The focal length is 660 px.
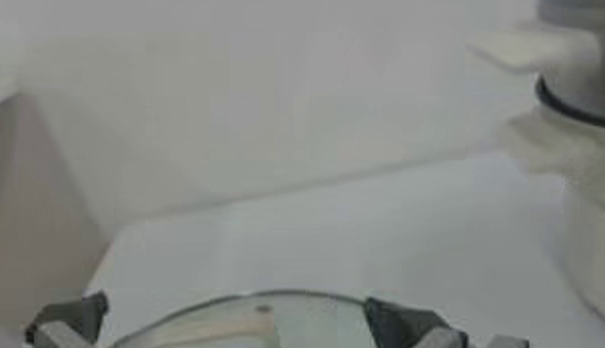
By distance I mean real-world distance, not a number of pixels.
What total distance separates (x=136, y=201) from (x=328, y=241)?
28.0 cm

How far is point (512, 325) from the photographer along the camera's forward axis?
47.9 cm

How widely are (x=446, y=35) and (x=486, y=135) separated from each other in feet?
0.404

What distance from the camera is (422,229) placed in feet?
2.097

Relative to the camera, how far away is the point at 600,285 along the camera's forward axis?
435 mm

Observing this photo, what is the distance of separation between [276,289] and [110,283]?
0.192m

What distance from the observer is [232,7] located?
0.738 m

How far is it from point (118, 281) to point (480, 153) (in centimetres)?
42.8

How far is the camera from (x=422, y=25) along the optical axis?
74.4 cm

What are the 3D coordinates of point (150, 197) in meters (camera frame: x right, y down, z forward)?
(-0.191, 0.029, 0.808)

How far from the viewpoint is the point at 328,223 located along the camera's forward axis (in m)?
0.694

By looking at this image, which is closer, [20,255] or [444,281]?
[444,281]

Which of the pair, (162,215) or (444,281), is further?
(162,215)

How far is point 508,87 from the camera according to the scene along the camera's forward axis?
2.509 feet

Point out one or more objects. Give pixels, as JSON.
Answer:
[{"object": "cover", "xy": [172, 337]}]

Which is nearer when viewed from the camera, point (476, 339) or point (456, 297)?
point (476, 339)

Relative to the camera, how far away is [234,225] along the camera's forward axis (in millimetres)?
736

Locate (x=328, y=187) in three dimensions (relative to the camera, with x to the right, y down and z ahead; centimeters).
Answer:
(2.7, 1.5, 78.7)
